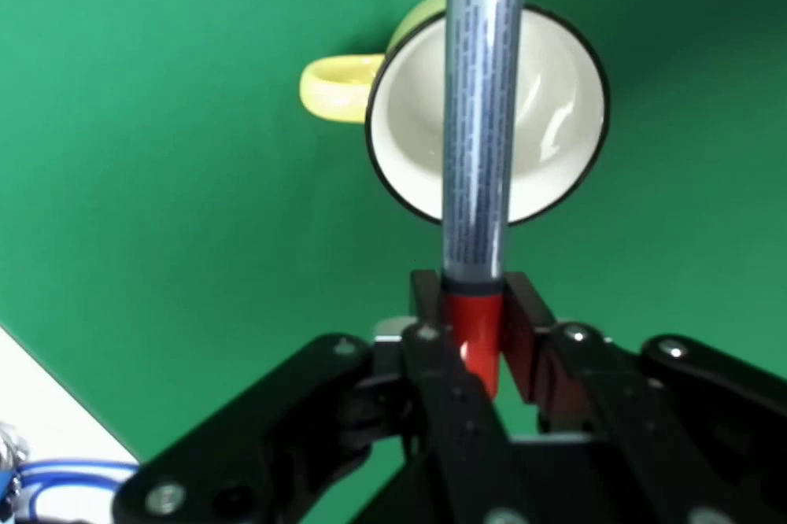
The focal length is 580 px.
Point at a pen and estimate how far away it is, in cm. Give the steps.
Location: (478, 178)
Edge pixels: (443, 174), (510, 178)
Span in the image = √((510 - 443)² + (178 - 174)²) = 67 px
Real span ≈ 1.7 cm
Distance = focal length × real span / span in the image = 580 × 1.7 / 67 = 14.7 cm
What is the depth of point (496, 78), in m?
0.140
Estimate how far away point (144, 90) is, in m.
0.325
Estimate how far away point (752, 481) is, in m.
0.106
